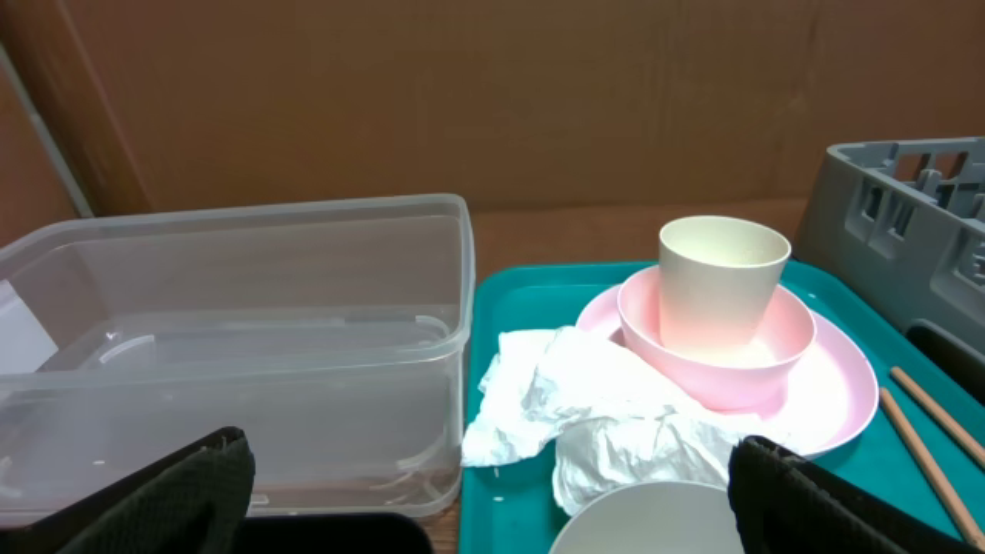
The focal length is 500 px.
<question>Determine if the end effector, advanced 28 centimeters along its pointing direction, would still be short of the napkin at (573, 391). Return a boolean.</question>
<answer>False</answer>
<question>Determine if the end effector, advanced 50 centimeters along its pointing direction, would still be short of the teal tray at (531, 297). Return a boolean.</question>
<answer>False</answer>
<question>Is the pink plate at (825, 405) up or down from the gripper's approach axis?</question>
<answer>Down.</answer>
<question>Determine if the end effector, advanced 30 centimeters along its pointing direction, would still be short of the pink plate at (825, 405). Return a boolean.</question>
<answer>False</answer>
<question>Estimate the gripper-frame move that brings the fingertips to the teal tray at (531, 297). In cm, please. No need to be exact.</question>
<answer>3 centimeters to the right, 13 centimeters down, 31 centimeters forward.</answer>
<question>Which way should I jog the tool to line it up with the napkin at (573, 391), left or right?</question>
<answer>Right.</answer>
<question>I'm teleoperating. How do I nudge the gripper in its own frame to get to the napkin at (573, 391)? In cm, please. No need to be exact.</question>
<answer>4 centimeters to the right, 11 centimeters down, 15 centimeters forward.</answer>
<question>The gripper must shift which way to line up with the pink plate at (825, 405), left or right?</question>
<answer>Right.</answer>
